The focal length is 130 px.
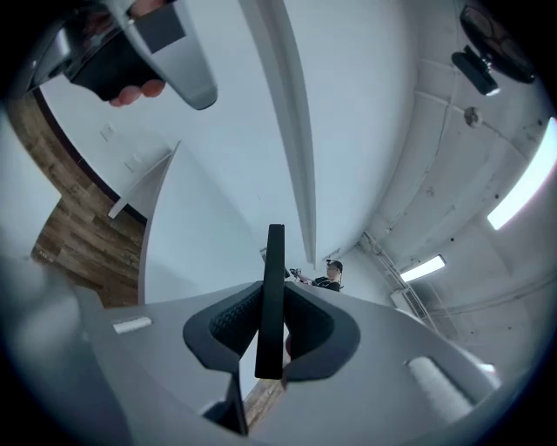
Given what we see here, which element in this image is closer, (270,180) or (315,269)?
(270,180)

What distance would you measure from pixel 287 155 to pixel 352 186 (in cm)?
89.7

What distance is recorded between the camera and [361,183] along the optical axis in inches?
56.25

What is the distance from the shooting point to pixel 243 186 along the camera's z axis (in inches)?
38.93

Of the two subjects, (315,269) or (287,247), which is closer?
(287,247)

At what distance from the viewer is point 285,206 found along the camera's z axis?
1.356 meters

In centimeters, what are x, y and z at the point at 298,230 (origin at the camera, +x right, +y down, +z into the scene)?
(29.1, 12.2, 181.0)

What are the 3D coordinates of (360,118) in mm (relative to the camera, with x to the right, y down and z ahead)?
(662, -811, 785)

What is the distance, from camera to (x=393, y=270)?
8.285 ft

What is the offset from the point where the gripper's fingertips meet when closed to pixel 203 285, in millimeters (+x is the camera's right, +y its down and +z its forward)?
(-179, 108, 183)

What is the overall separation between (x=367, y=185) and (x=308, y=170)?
1.037 metres

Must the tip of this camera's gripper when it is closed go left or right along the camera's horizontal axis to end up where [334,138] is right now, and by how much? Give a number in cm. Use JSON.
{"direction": "right", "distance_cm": 43.3}

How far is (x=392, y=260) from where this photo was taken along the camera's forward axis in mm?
2396

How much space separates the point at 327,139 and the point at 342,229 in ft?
5.667

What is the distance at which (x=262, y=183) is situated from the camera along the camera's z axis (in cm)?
104.3

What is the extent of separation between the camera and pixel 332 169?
1053 mm

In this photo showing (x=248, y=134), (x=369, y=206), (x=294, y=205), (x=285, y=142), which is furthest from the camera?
(x=369, y=206)

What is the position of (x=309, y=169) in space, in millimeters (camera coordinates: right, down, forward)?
(271, -436, 1047)

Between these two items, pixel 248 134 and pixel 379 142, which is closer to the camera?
pixel 248 134

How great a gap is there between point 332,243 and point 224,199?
222.6cm

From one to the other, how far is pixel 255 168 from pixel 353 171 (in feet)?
3.254

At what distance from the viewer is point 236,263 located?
554mm

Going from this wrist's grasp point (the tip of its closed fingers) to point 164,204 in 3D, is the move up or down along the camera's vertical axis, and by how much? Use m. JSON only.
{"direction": "up", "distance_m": 0.097}

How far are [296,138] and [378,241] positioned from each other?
124.82 inches

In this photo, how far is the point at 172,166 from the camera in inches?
14.63

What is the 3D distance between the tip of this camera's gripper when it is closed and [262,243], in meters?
1.577

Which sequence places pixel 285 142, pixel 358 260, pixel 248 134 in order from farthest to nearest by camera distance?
pixel 358 260
pixel 285 142
pixel 248 134
